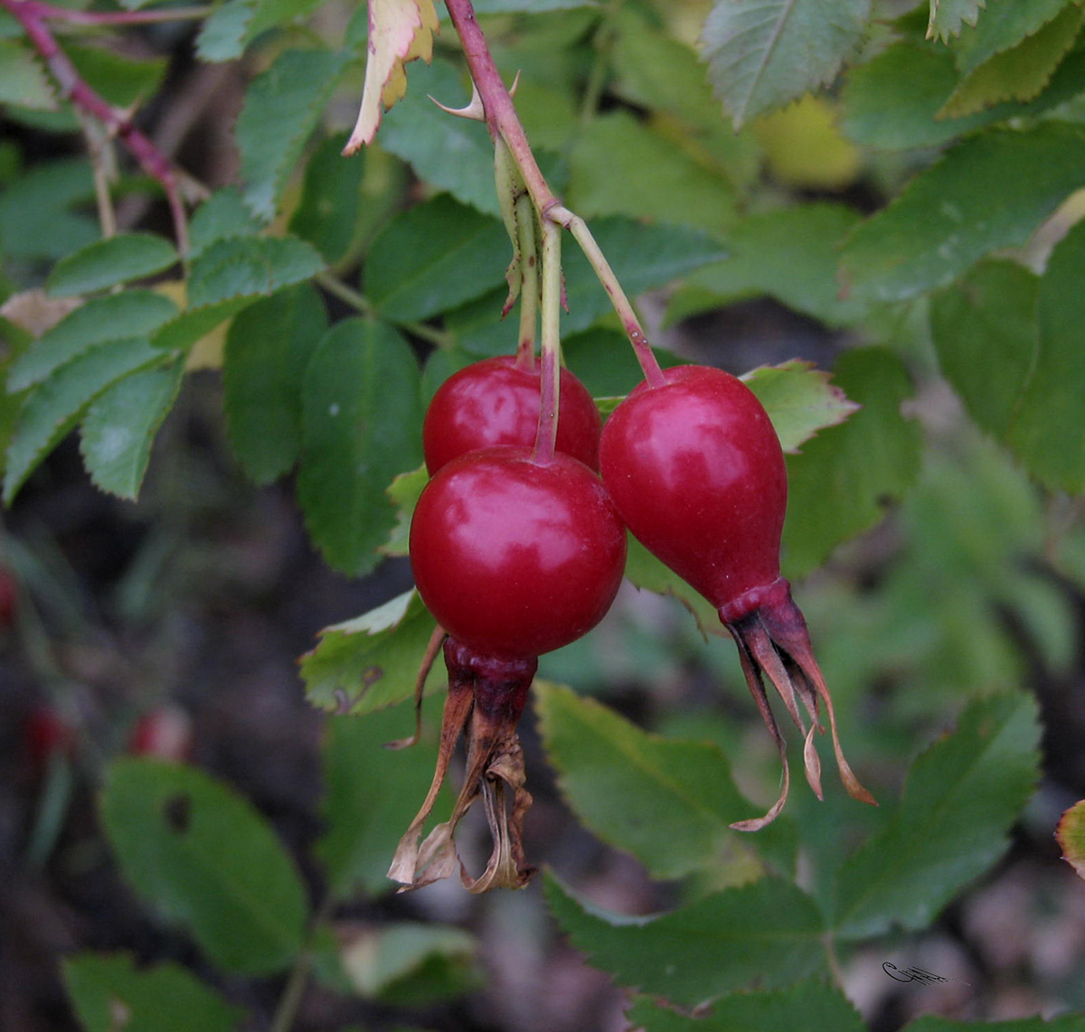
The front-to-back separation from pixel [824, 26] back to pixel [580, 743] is 3 cm.
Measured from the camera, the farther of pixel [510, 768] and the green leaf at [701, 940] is the green leaf at [701, 940].
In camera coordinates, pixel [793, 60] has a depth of 13 cm.
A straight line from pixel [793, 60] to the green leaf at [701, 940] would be 8 cm long.
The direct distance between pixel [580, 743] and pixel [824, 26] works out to 7 cm.
